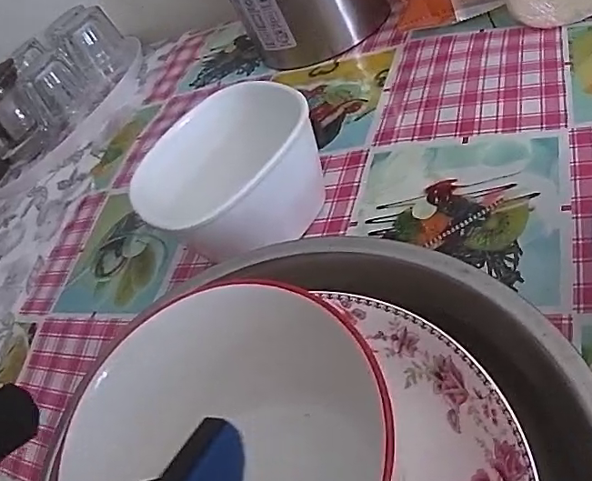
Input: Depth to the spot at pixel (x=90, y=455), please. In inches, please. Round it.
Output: ~7in
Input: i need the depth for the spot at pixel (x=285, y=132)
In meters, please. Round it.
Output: ~0.34m
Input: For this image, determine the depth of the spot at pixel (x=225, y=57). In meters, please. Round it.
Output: ~0.55m
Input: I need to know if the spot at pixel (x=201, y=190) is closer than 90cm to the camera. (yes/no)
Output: yes
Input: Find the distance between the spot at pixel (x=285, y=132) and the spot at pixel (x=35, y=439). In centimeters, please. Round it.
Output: ~26cm
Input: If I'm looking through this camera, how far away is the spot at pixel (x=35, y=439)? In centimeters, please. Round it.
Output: ~33cm
